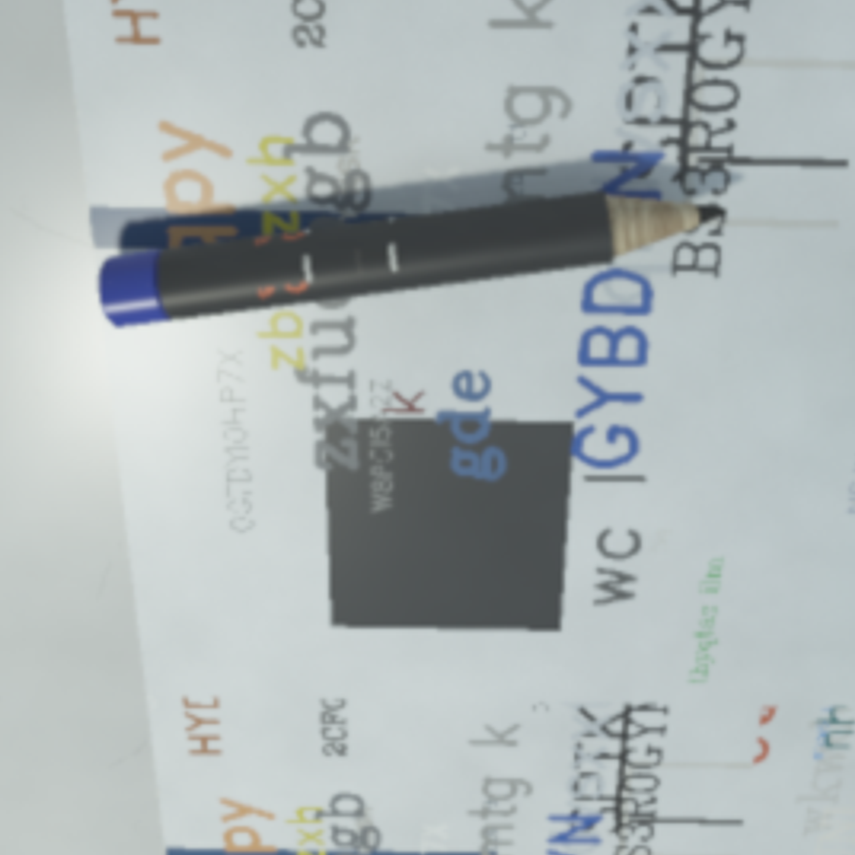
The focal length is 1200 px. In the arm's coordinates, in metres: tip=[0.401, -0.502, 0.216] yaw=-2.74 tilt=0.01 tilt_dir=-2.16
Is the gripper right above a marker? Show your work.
Marker: at (387, 256)
Where the gripper would land: (438, 77)
Gap right in the picture ≈ -0.011 m
Gap up in the picture ≈ -0.037 m
Picture right, in the arm's axes = (cos(yaw), sin(yaw)) = (cos(-2.74), sin(-2.74)) = (-0.920, -0.391)
Picture up, in the arm's axes = (-sin(yaw), cos(yaw)) = (0.391, -0.920)
Move = gap right × picture right + gap up × picture up = -0.011 × (-0.920, -0.391) + (-0.037) × (0.391, -0.920) = (-0.004, 0.038) m
New position = tip + move = (0.401, -0.502) + (-0.004, 0.038) = (0.397, -0.464) m
Distance to move = √((-0.004)² + 0.038²) = 0.038 m
Lined up (within 0.02 m)? 0.038 ≥ 0.02, so no
